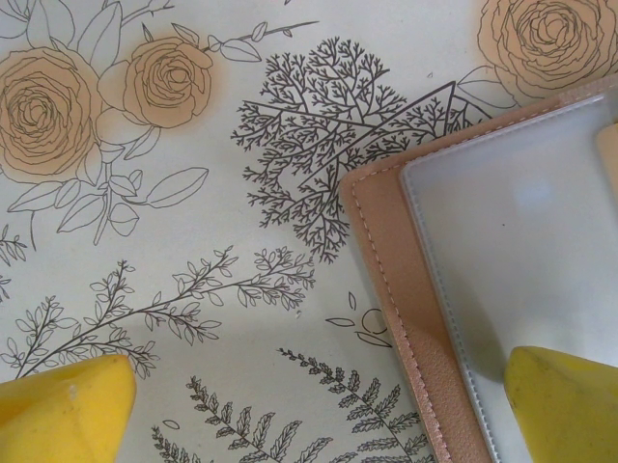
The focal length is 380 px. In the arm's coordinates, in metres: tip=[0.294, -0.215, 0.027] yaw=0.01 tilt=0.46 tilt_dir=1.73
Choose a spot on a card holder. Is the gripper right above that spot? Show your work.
Card holder: at (547, 180)
Where the gripper would land: (322, 354)
Gap right in the image ≈ 0.059 m
Gap up in the image ≈ 0.046 m
Image right, in the arm's axes = (cos(yaw), sin(yaw)) = (cos(0.01), sin(0.01)) = (1.000, 0.010)
Image up, in the arm's axes = (-sin(yaw), cos(yaw)) = (-0.010, 1.000)
Move = gap right × image right + gap up × image up = 0.059 × (1.000, 0.010) + 0.046 × (-0.010, 1.000) = (0.059, 0.047) m
New position = tip + move = (0.294, -0.215) + (0.059, 0.047) = (0.353, -0.168) m
Length of the move = √(0.059² + 0.047²) = 0.075 m
Lined up (within 0.02 m)? 0.075 ≥ 0.02, so no
